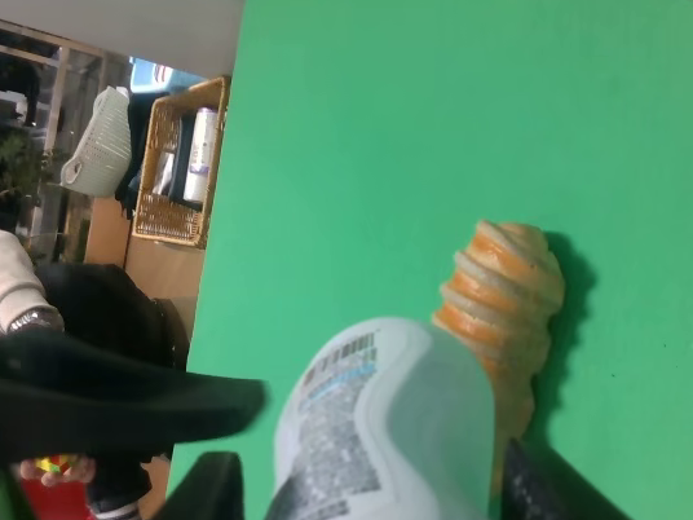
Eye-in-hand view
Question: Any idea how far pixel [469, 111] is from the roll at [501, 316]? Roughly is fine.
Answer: Roughly 14 centimeters.

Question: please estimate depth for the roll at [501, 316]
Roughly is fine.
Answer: Roughly 34 centimeters.

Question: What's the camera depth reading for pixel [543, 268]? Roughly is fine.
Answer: Roughly 34 centimeters.

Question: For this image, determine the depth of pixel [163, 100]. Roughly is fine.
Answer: Roughly 174 centimeters.

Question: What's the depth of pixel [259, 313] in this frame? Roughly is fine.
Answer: Roughly 60 centimeters.

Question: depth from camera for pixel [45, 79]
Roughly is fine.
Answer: Roughly 370 centimeters.

